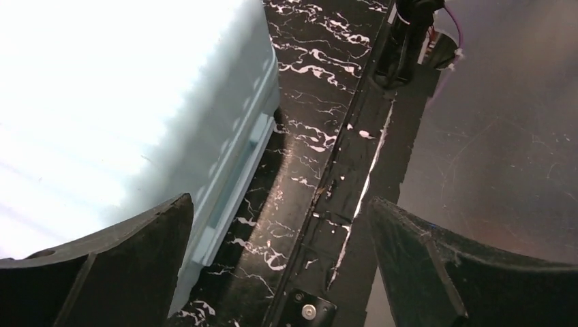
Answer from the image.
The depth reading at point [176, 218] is 0.13 m.
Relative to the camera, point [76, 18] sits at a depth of 0.31 m.
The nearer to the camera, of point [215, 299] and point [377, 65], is point [215, 299].
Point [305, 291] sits 0.43 m from the camera.
